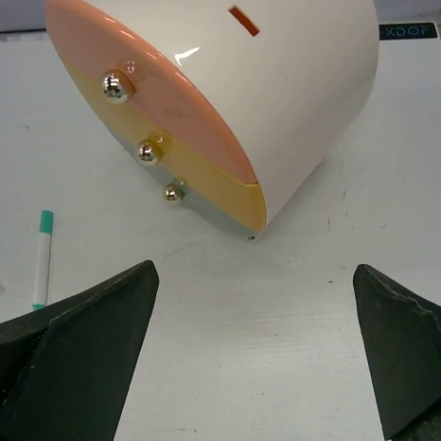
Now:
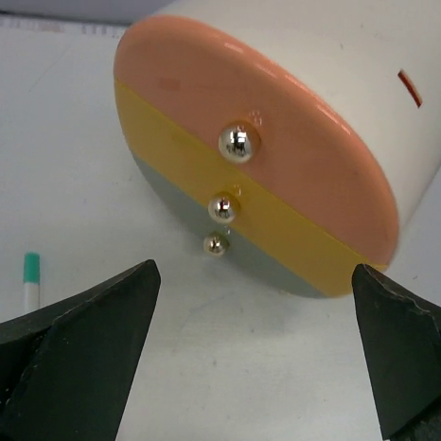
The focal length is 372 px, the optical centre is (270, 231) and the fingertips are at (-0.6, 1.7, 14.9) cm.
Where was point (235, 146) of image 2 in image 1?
[111, 90]
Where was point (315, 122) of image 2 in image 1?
[146, 59]
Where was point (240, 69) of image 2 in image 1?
[97, 25]
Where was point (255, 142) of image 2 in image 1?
[127, 85]
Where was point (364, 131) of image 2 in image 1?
[183, 60]
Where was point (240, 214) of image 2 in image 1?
[162, 157]
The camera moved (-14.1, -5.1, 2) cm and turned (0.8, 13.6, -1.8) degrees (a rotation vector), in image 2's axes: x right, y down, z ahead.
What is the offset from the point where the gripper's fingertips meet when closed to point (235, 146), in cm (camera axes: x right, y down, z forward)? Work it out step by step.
In image 1: (111, 90)
Lens distortion: small
With the camera's turn undone = (111, 90) rotated by (-0.8, -13.6, 1.8) degrees = (-1, 69)
Shift in x = -1 - 235 = -236 px
Pixels from centre = -1 - 270 = -271 px
Depth = (focal length · move right - pixels from centre · move ahead) / shift = (372 · (-14.1) - (-271) · 2) / (-236) = (-5245.2 - (-542)) / (-236) = -4703.2 / (-236) = 19.9 cm
Right of the camera = (x - centre x) · depth / focal length = (235 - 270) · 19.9 / 372 = -1.9 cm
Down from the camera = (y - centre y) · depth / focal length = (146 - 231) · 19.9 / 372 = -4.5 cm
From the fingertips = (right, down, depth) - fingertips = (-1.9, -4.5, 19.9) - (-0.6, 1.7, 14.9) = (-1.3, -6.2, 5.0) cm
Between the fingers? no
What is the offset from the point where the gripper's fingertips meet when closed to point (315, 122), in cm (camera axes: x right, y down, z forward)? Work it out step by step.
In image 1: (146, 59)
Lens distortion: small
With the camera's turn undone = (146, 59) rotated by (-0.8, -13.6, 1.8) degrees = (45, 40)
Shift in x = 45 - 315 = -270 px
Pixels from centre = 45 - 270 = -225 px
Depth = (focal length · move right - pixels from centre · move ahead) / shift = (372 · (-14.1) - (-225) · 2) / (-270) = (-5245.2 - (-450)) / (-270) = -4795.2 / (-270) = 17.8 cm
Right of the camera = (x - centre x) · depth / focal length = (315 - 270) · 17.8 / 372 = 2.2 cm
Down from the camera = (y - centre y) · depth / focal length = (122 - 231) · 17.8 / 372 = -5.2 cm
From the fingertips = (right, down, depth) - fingertips = (2.2, -5.2, 17.8) - (-0.6, 1.7, 14.9) = (2.8, -6.9, 2.9) cm
Between the fingers? no
